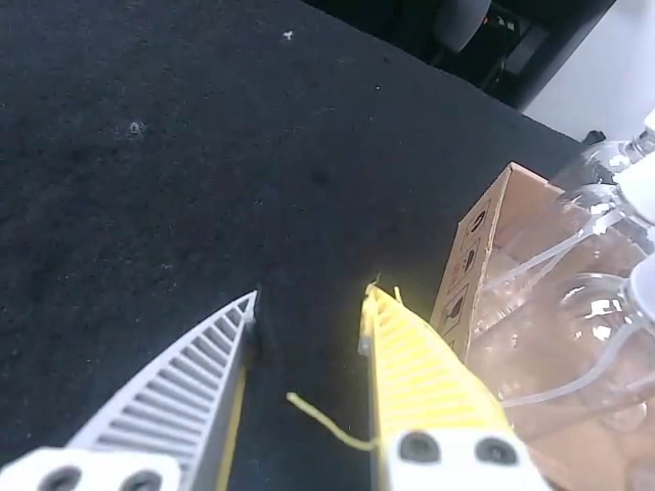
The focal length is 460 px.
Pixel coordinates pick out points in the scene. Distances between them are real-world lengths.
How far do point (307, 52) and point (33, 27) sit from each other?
17.4cm

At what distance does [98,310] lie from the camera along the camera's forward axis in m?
0.182

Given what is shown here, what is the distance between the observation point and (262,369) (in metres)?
0.188

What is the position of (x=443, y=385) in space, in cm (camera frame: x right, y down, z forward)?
(2.6, 3.0, 9.5)

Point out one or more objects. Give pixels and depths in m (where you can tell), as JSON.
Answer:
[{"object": "bottles", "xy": [573, 306]}, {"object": "box", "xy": [471, 256], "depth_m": 0.217}]

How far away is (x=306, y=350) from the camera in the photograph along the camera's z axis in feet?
0.652

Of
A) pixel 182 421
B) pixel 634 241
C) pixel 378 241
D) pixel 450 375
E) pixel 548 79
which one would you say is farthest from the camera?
pixel 548 79

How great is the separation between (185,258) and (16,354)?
72mm

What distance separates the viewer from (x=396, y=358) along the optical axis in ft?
0.346

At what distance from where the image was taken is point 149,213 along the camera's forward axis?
0.216 metres

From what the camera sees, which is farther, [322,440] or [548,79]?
[548,79]

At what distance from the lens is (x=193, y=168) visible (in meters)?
0.241

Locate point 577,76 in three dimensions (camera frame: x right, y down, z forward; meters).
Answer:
(0.892, -0.553, 1.590)

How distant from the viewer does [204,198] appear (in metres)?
0.230

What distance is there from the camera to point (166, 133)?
0.818 feet

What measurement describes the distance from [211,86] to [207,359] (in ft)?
0.752

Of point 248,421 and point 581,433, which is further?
point 581,433

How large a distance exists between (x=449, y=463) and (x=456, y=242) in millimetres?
193
